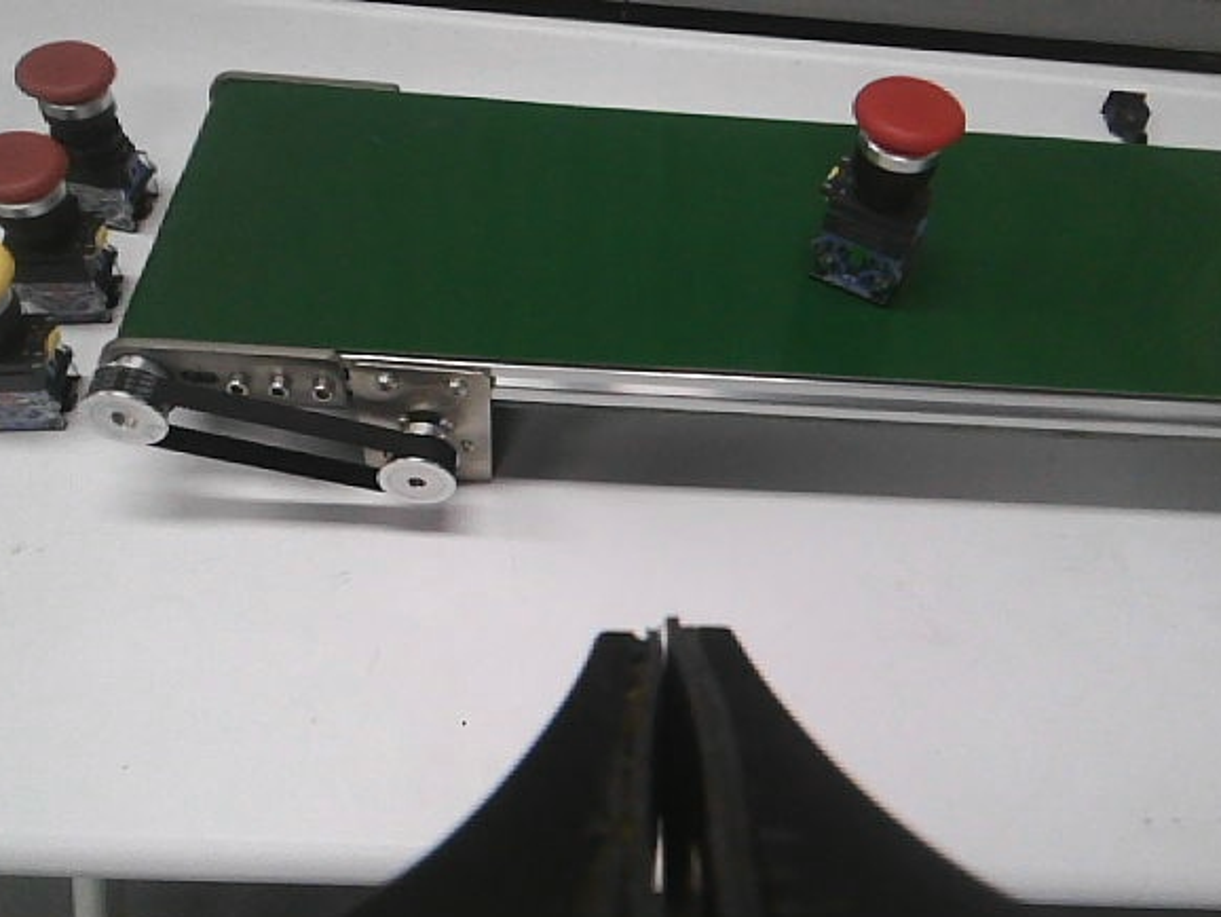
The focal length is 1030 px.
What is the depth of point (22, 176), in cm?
39.0
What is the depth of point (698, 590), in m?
0.398
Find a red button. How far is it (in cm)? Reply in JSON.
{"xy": [913, 117], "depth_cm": 35.4}
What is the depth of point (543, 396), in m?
0.377
